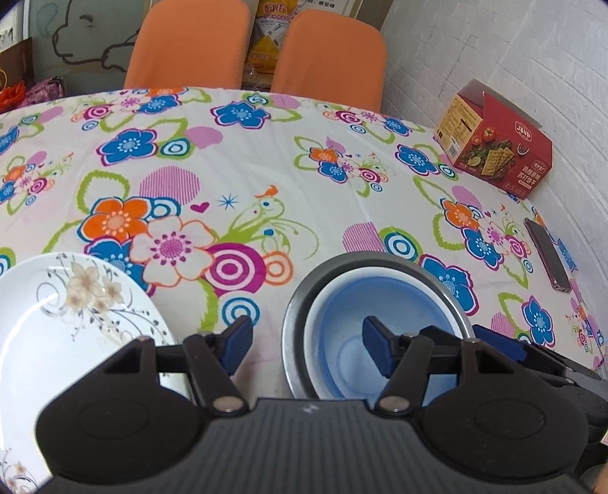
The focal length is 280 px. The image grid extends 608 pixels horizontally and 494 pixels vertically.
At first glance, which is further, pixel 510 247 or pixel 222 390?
pixel 510 247

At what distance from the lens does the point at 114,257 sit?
0.186 metres

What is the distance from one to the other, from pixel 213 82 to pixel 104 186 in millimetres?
617

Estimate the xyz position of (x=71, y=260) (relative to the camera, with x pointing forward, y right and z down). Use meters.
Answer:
(0.132, -0.156, 0.005)

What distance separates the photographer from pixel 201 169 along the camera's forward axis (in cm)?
27.1

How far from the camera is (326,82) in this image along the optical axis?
781 mm

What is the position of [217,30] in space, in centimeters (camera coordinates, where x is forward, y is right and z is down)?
(57.9, -27.0, -62.5)

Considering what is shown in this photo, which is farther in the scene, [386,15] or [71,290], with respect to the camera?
[386,15]

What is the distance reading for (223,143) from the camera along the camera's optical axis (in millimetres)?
306

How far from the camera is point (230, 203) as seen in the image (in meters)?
0.253

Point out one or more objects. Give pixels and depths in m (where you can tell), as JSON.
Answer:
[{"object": "blue bowl", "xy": [345, 332], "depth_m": 0.189}, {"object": "flowered desk", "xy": [266, 160], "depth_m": 0.308}, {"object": "white plate", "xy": [57, 304]}, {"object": "metal bowl", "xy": [300, 304], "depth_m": 0.162}]

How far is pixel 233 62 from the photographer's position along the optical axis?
644 mm

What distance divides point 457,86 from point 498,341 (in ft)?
2.630

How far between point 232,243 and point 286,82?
72.6 cm

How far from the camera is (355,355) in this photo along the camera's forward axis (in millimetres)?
193

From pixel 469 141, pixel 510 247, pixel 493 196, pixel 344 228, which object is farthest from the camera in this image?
pixel 493 196

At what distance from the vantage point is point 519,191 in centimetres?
47.7

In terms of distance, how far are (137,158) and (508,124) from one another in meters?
0.568
